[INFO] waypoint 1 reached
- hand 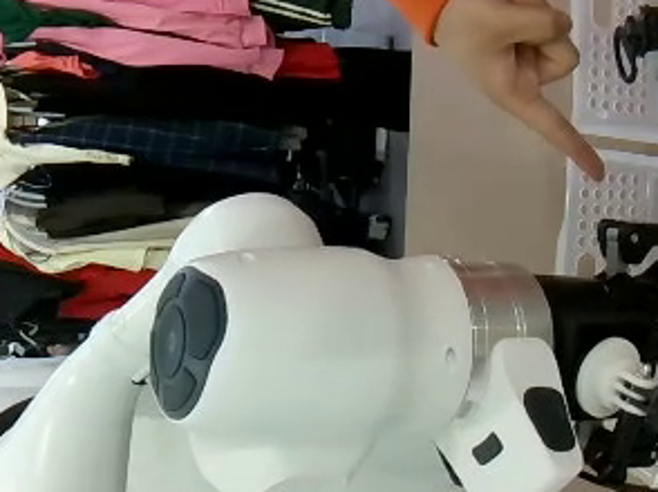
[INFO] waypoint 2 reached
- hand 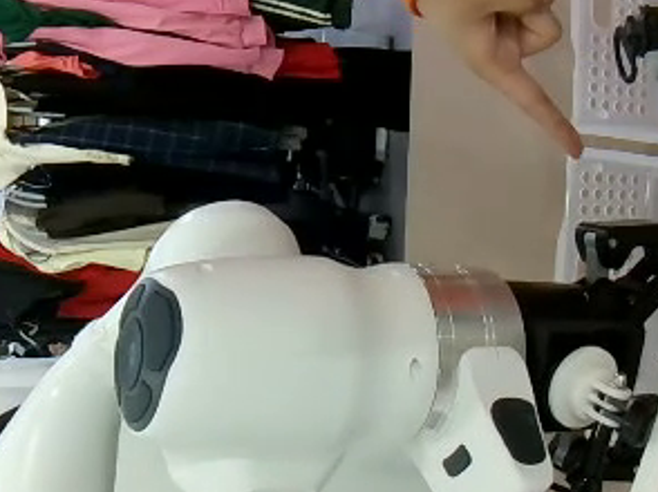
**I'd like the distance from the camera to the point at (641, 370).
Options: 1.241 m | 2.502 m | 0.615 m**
0.615 m

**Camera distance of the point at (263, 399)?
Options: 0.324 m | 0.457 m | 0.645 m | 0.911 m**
0.324 m

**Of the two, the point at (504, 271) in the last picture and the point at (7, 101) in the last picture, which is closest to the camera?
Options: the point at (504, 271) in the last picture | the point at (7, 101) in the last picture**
the point at (504, 271) in the last picture

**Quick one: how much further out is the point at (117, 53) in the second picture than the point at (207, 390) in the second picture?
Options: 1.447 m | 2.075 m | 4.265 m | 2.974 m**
1.447 m

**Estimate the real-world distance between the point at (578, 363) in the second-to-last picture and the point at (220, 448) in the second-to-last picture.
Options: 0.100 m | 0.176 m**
0.176 m

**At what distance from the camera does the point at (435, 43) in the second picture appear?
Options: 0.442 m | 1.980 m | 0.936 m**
0.936 m

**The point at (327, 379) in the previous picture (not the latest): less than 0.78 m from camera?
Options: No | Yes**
Yes

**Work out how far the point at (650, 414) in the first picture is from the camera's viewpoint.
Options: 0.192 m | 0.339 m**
0.339 m

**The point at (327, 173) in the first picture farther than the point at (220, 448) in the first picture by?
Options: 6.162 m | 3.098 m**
3.098 m

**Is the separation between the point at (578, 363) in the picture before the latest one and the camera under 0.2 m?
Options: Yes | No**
No

